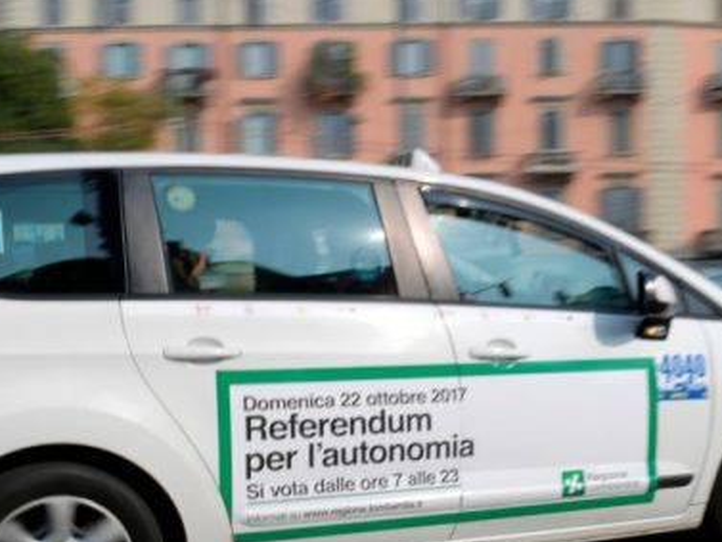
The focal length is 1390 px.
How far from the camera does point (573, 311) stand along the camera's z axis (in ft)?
17.4

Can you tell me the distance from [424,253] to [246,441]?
3.19 ft

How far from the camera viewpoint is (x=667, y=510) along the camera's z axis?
544 cm

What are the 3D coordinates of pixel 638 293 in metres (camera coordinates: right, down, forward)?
(1.08, 0.09, 5.39)

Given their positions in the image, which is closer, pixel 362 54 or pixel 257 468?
pixel 257 468

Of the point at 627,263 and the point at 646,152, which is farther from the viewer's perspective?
the point at 646,152

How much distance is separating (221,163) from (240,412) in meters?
0.90

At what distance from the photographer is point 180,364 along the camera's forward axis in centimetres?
463

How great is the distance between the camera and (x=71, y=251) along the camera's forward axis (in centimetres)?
467

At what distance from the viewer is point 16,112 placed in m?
43.6

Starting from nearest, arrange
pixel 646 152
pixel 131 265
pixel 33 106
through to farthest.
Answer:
1. pixel 131 265
2. pixel 33 106
3. pixel 646 152

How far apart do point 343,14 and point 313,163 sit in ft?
160

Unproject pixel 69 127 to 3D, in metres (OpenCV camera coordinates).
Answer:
(-9.37, -4.63, 45.02)

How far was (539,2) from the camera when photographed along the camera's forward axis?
52.7m

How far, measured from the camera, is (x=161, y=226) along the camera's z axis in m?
4.78

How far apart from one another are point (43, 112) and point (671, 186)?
921 inches

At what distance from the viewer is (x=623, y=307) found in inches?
212

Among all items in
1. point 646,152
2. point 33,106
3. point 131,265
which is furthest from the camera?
point 646,152

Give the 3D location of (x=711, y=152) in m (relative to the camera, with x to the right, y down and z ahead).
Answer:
(13.38, -4.53, 52.81)

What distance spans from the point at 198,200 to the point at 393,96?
160 ft

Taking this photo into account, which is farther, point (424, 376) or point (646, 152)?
point (646, 152)

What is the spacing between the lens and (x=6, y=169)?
4701mm

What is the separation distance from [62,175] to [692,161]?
164ft
